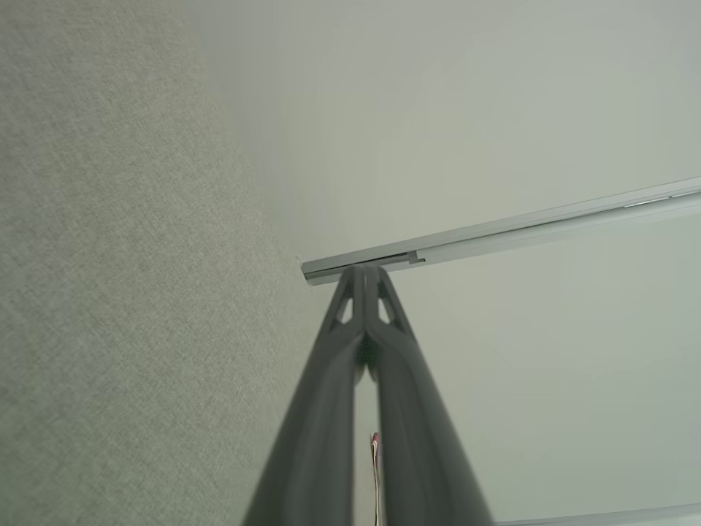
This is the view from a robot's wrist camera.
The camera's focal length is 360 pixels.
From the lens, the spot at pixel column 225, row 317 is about 27 centimeters away.
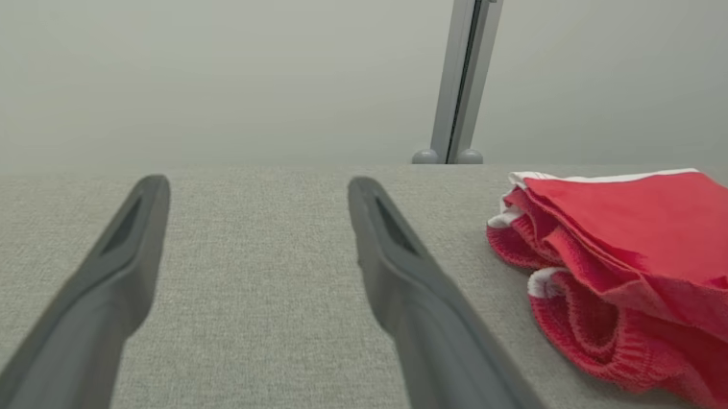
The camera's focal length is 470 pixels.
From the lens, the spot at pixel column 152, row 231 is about 8 centimeters away.
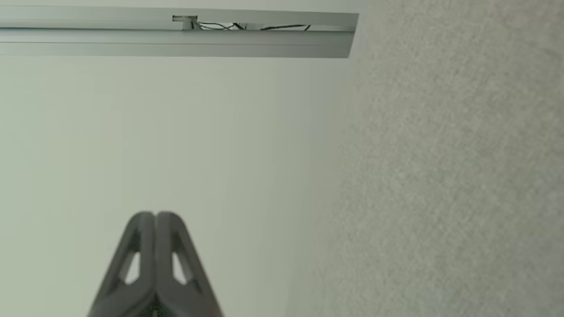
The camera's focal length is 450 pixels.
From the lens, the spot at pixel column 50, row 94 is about 64 centimeters away.
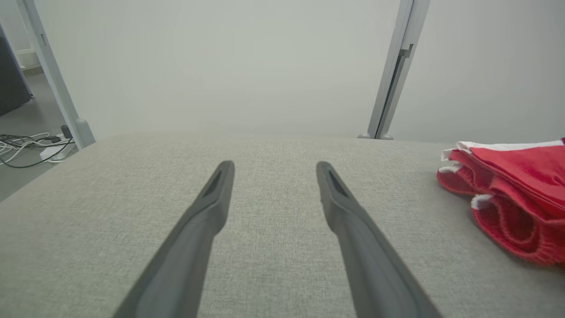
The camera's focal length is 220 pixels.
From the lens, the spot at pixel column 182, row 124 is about 73 centimeters away.
